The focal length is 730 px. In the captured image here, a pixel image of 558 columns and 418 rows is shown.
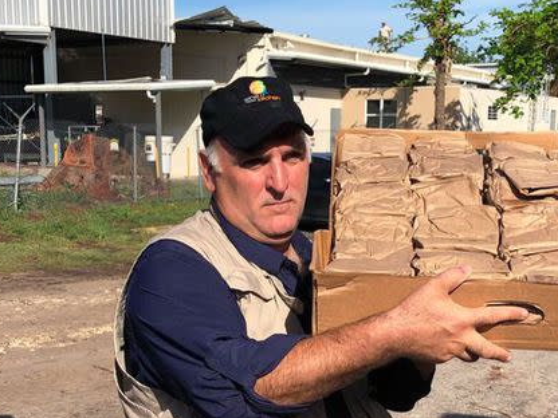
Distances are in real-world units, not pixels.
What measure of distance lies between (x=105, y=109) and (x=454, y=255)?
80.0ft

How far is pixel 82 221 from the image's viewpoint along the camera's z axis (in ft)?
44.7

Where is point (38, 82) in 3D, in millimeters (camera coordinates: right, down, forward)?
(-9068, -4768, 27824)

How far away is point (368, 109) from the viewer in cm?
2958

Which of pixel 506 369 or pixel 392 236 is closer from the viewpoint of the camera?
pixel 392 236

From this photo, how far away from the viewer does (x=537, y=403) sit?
5522 mm

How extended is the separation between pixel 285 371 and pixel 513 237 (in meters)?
0.93

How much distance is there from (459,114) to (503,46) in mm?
8120

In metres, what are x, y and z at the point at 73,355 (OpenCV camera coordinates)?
(-1.85, 1.32, 6.56)

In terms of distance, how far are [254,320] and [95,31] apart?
2083cm

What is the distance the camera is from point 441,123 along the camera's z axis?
2378 centimetres

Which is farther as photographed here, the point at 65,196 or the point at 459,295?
the point at 65,196

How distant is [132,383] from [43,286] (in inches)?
319

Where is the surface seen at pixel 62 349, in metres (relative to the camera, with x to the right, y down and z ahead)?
(-2.00, 1.29, 6.75)

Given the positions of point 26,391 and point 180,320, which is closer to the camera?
point 180,320

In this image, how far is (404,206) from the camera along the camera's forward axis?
85.9 inches

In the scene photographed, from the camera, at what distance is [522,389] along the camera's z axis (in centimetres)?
585

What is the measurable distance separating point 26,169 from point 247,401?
17751 mm

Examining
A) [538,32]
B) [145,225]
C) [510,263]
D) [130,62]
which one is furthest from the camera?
[130,62]

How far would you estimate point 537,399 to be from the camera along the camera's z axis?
5.61 meters

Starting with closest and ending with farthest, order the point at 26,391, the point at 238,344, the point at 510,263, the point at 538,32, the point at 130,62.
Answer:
the point at 238,344
the point at 510,263
the point at 26,391
the point at 538,32
the point at 130,62

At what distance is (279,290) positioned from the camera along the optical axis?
1.78 metres

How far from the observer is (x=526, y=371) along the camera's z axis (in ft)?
20.5
